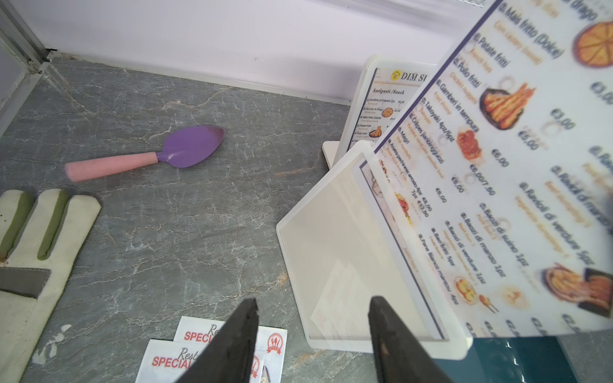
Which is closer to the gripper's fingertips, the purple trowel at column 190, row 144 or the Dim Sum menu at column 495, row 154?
The Dim Sum menu.
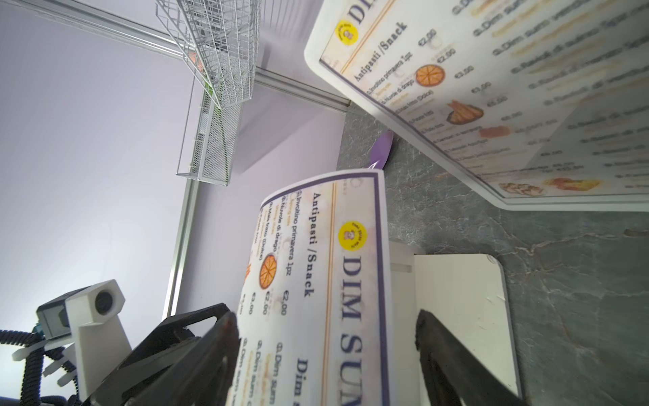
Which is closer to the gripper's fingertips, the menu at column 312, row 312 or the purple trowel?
The menu.
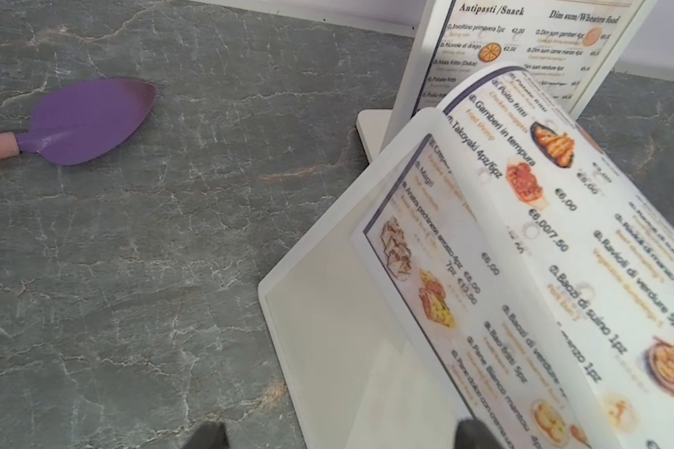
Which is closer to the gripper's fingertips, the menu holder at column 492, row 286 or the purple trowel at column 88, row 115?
The menu holder.
